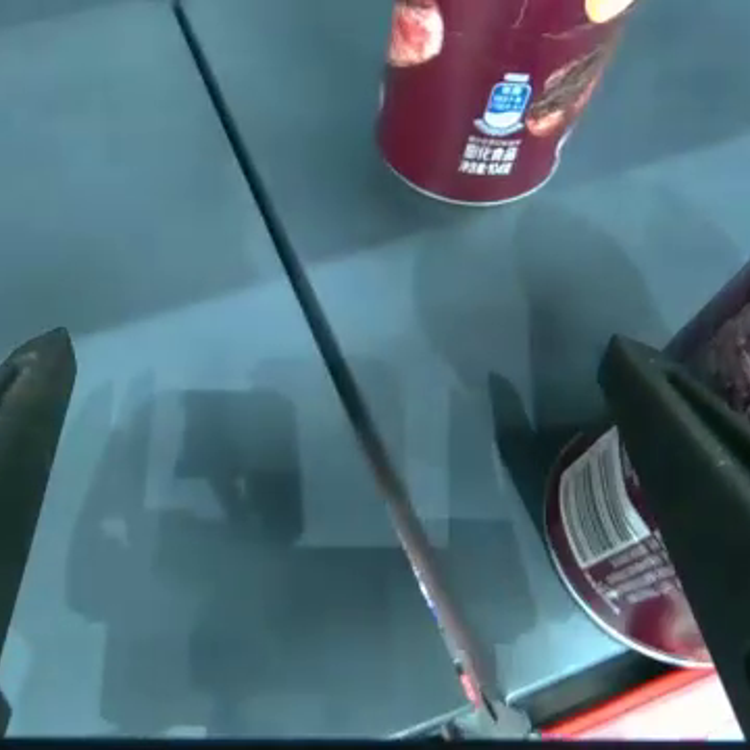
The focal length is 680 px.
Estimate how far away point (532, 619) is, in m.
0.174
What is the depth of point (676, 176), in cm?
24.1
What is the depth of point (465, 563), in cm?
18.1
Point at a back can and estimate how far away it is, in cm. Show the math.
Pixel: (480, 105)
Edges: (382, 103), (586, 103)
Size in the image = 586 − 382 = 204 px
Real size ≈ 6.3 cm
Depth = focal length × real size / size in the image = 680 × 6.3 / 204 = 21.0 cm
